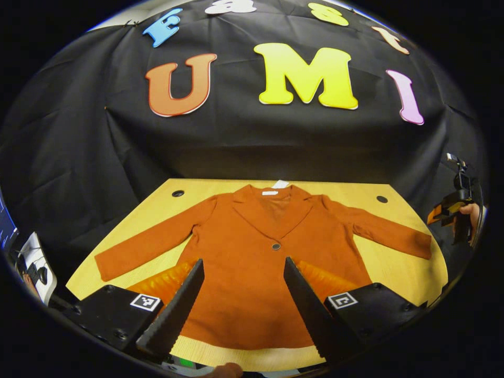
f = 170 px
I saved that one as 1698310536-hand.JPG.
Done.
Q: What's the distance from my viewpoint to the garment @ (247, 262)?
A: 33.2 centimetres.
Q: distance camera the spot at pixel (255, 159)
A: 61.5 centimetres.
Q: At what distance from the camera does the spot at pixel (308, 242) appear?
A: 37.1 centimetres.
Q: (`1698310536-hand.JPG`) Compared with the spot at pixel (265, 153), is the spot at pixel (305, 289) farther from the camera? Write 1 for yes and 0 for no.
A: 0
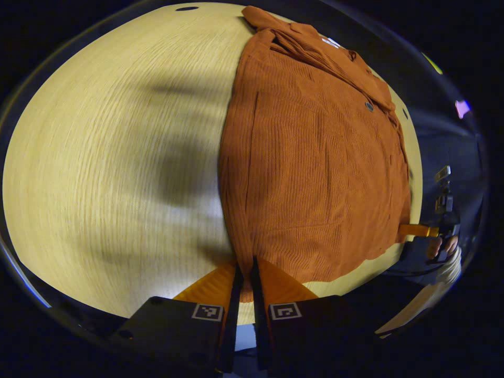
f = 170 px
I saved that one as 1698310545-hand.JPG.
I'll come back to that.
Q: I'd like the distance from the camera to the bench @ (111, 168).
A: 9.5 centimetres.
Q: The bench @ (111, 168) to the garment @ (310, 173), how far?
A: 17.9 centimetres.
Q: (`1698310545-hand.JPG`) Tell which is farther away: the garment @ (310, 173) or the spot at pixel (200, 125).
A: The garment @ (310, 173).
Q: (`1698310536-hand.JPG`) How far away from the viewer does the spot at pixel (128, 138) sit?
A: 60.9 centimetres.
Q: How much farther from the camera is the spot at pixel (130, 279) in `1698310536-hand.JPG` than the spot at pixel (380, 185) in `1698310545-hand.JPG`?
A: 4.8 centimetres.
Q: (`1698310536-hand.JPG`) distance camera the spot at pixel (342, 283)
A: 8.5 centimetres.
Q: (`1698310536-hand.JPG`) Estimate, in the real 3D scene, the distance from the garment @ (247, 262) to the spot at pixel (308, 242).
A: 15.6 centimetres.
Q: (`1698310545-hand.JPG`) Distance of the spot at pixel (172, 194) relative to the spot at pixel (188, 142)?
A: 4.6 centimetres.
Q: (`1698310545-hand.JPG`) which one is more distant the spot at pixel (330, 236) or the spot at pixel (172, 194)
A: The spot at pixel (330, 236).
